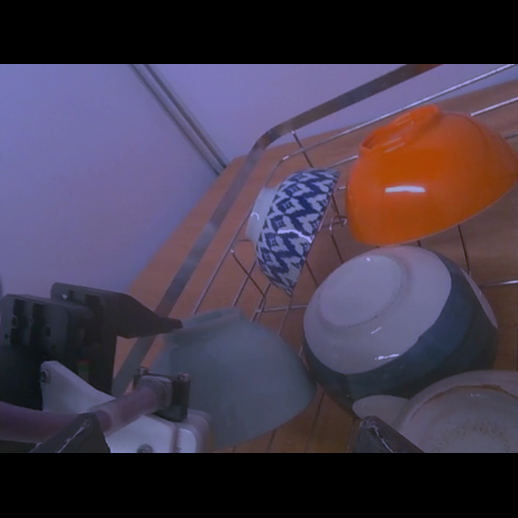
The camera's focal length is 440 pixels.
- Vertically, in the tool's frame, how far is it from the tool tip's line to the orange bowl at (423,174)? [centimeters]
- up 1.5 cm
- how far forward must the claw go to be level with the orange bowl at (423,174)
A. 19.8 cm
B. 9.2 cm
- A
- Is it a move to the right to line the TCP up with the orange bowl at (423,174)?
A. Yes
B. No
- A
